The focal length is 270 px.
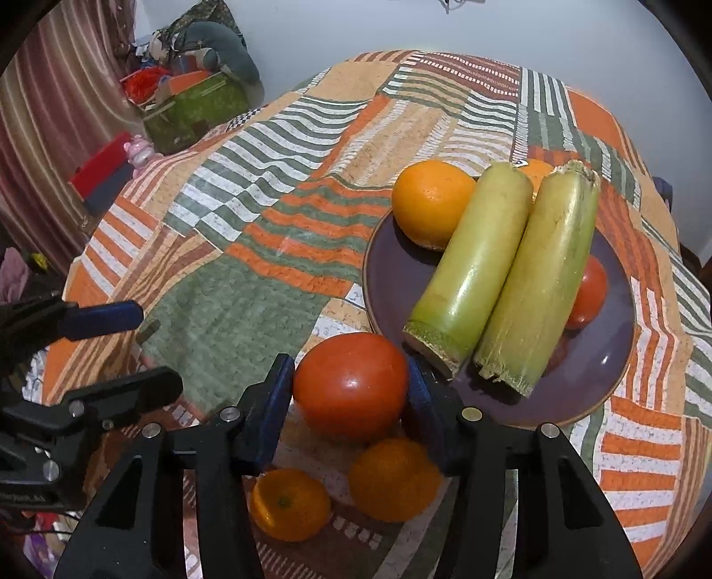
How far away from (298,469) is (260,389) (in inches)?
2.13

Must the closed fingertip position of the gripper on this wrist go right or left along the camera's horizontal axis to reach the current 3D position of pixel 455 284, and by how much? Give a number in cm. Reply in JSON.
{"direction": "right", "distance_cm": 4.5}

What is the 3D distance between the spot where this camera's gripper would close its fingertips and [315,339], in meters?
0.03

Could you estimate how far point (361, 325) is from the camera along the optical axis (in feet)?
0.49

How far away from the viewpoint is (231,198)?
24.4 cm

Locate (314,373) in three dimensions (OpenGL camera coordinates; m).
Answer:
(-0.013, -0.030, -0.103)

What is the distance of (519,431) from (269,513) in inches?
3.70

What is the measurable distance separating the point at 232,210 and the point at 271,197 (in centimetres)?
3.9

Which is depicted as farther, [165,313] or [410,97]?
[410,97]

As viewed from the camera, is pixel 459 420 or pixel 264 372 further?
pixel 264 372

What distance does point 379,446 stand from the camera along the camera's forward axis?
95 mm

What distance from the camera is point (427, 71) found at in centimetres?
31.3

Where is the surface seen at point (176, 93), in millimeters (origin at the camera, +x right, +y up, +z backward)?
(-781, 916, -809)

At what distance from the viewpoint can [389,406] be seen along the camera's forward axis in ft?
0.32

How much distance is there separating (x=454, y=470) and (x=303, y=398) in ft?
0.21

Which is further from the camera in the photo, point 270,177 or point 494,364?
point 270,177

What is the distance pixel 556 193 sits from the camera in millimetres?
92

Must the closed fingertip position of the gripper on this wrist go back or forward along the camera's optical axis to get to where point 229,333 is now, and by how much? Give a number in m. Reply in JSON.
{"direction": "forward", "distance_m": 0.034}

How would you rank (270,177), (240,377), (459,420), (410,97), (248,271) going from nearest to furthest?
(459,420)
(240,377)
(248,271)
(270,177)
(410,97)

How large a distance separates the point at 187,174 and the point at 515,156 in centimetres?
36.0

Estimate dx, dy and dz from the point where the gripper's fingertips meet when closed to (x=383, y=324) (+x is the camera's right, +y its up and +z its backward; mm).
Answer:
(17, 22, -15)

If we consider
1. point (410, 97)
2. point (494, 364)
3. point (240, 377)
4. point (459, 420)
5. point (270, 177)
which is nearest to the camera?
point (459, 420)

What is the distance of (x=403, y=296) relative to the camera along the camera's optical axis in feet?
0.52

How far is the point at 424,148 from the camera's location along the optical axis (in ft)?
0.86

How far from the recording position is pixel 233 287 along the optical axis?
0.608ft

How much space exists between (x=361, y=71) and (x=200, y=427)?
49.0 centimetres

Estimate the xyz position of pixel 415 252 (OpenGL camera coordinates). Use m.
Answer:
(0.044, 0.028, -0.177)
